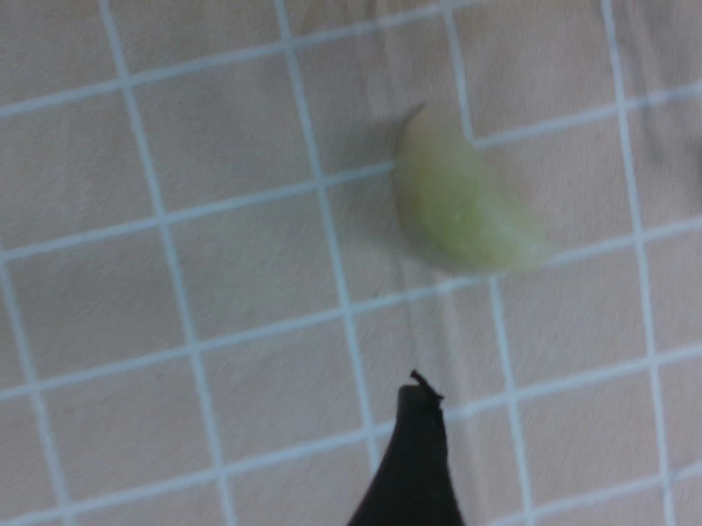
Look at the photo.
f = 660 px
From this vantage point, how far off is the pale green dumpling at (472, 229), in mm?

211 mm

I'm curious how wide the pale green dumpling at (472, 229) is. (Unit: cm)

3.5 cm

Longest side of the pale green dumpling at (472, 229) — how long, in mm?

55 mm

